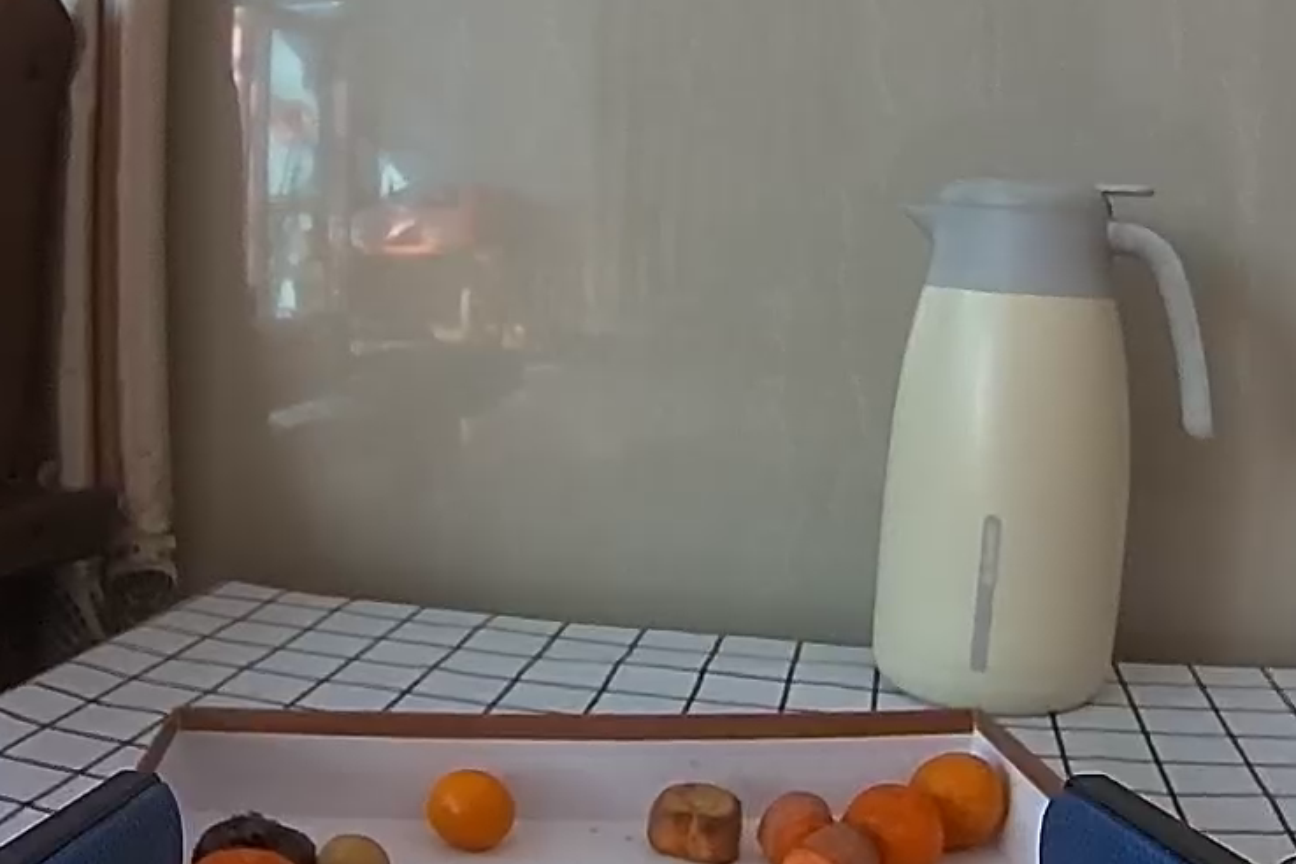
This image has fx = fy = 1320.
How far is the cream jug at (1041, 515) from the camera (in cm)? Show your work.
Actual span ≈ 27.1 cm
Endpoints: (1023, 714), (1073, 186)
Span in pixels = √((1073 - 1023)² + (714 - 186)²) = 530 px
Distance = focal length × actual span / span in pixels = 1320 × 27.1 / 530 = 67.5 cm
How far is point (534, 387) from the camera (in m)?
0.838
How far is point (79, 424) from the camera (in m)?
0.847
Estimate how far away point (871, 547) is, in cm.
80.3
